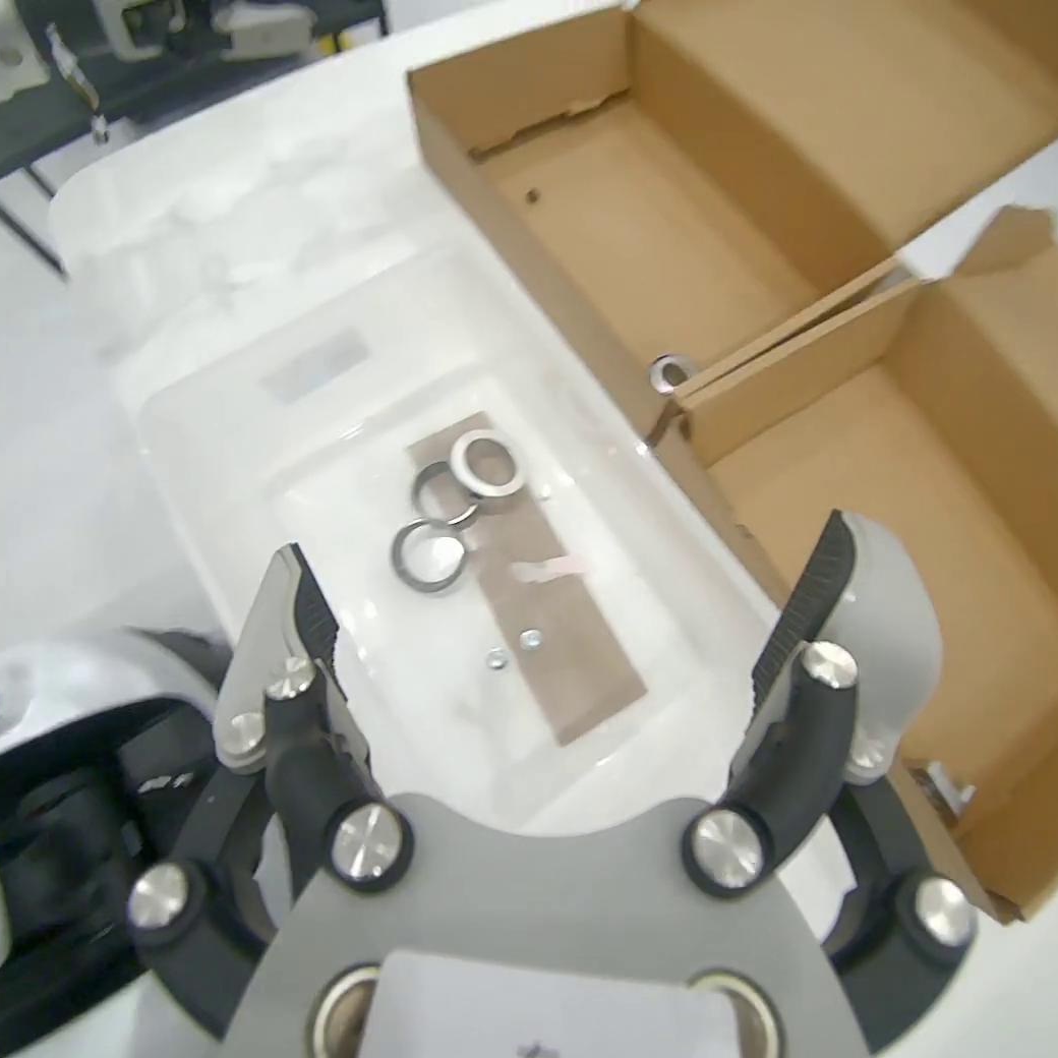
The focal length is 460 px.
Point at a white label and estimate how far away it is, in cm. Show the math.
Location: (438, 1012)
Endpoints: (369, 1012), (732, 1012)
Span in pixels = 732 - 369 = 363 px
True span ≈ 3.5 cm
Distance from the camera = focal length × true span / span in pixels = 460 × 3.5 / 363 = 4.4 cm
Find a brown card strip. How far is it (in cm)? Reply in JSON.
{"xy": [579, 677], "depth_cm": 29.8}
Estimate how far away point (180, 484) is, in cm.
29.7
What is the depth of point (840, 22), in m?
0.360
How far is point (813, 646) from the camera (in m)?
0.075
